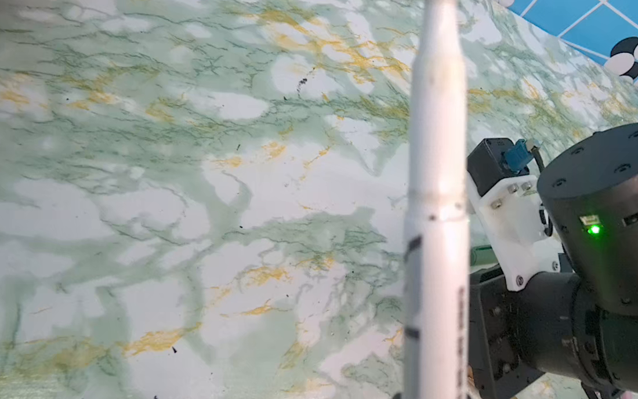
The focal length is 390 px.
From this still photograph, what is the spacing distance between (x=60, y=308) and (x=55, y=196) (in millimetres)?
61

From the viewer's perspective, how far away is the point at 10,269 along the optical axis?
0.26 meters

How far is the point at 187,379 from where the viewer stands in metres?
0.26

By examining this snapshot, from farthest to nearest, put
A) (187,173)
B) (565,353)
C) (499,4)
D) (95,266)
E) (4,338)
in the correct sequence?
(499,4) > (187,173) > (95,266) > (4,338) > (565,353)

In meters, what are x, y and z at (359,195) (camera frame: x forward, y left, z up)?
(0.336, -0.038, 0.004)

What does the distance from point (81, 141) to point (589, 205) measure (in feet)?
0.97

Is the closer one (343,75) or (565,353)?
(565,353)

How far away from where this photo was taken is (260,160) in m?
0.32

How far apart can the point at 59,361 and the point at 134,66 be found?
0.18 metres

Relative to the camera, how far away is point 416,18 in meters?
0.44

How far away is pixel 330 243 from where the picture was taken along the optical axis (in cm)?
31.3

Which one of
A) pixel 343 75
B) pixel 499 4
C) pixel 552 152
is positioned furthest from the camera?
pixel 499 4

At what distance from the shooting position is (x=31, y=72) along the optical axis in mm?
299

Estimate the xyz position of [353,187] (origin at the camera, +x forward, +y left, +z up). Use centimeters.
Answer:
(33.6, -3.3, 1.0)

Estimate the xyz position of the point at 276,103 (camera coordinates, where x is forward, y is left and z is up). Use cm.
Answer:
(34.3, 3.0, 7.5)

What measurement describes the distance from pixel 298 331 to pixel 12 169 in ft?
0.60

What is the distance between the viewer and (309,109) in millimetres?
351

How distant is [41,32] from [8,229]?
12.5 centimetres

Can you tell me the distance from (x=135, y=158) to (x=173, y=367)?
0.13 m

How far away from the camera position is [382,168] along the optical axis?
353mm

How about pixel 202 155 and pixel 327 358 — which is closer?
pixel 327 358

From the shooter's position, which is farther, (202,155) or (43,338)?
(202,155)

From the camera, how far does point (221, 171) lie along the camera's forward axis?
0.31 m
